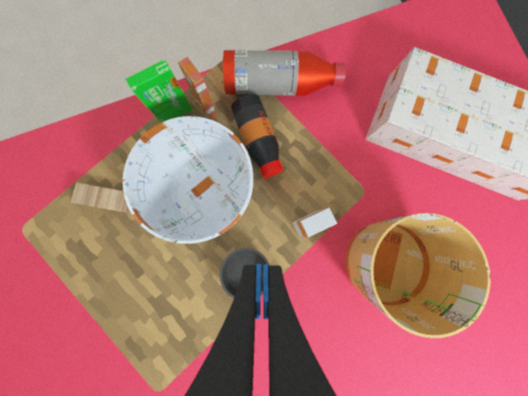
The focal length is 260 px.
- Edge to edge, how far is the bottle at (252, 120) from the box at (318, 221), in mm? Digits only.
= 69
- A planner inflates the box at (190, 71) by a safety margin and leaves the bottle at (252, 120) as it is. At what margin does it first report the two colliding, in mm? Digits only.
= 22
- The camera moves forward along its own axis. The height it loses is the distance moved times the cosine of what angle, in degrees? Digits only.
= 7
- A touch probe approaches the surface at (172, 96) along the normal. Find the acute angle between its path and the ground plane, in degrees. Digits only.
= 0
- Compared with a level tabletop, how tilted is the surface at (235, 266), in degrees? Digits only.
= 0
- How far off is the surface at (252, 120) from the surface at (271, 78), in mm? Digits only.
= 61
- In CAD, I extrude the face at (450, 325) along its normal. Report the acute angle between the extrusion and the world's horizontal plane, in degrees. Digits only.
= 3
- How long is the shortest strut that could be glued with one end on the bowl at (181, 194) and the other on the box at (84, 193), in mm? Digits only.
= 37
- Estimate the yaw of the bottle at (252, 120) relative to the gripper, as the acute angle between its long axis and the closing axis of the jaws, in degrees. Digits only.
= 68
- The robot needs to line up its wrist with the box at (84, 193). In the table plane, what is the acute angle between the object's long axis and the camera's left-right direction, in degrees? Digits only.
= 10
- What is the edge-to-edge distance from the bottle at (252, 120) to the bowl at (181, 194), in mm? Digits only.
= 15
